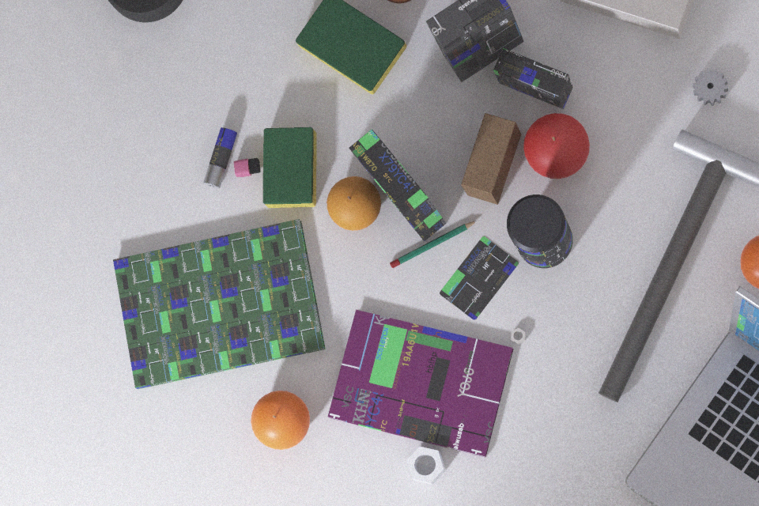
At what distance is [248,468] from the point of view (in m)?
3.06

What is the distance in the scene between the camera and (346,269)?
3.08 metres

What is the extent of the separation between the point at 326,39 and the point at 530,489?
0.59 m

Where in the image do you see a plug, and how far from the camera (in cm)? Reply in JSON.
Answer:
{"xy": [247, 167], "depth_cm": 310.5}

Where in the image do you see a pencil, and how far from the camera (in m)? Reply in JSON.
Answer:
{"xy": [431, 244], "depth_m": 3.066}

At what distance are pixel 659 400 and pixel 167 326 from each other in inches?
23.02

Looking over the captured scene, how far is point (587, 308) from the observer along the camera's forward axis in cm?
303.3

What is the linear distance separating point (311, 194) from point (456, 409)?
0.999ft

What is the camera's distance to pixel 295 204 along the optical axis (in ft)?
10.12

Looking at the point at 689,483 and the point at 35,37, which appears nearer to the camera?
the point at 689,483

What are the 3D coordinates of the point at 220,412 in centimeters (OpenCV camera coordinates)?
(-18.7, 18.7, 307.8)

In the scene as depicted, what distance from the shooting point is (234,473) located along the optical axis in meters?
3.06

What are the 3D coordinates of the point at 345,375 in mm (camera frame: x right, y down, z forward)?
(-39, 142, 3053)

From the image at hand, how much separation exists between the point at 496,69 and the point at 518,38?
0.07 metres

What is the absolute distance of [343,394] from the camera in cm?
305.0

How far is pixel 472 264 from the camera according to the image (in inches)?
120.53

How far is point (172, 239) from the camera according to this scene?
312.2 centimetres
